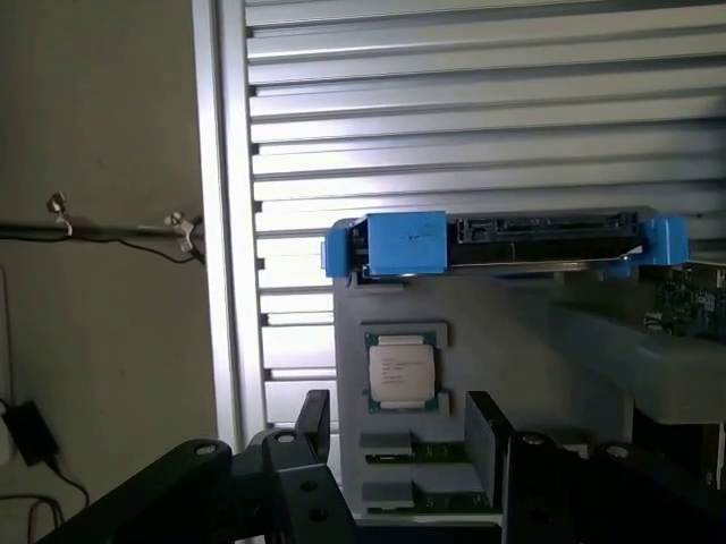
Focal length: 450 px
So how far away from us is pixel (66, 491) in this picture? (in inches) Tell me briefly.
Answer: Measured from the camera, pixel (66, 491) is 48.5 inches away.
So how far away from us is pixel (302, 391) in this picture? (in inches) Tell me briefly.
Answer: Measured from the camera, pixel (302, 391) is 12.5 inches away.
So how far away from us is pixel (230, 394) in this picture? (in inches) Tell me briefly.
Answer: Measured from the camera, pixel (230, 394) is 12.5 inches away.
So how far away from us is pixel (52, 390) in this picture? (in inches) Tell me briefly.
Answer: Measured from the camera, pixel (52, 390) is 47.9 inches away.
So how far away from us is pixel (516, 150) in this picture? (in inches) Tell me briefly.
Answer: Measured from the camera, pixel (516, 150) is 11.8 inches away.
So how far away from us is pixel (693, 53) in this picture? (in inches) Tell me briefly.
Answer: Measured from the camera, pixel (693, 53) is 11.2 inches away.
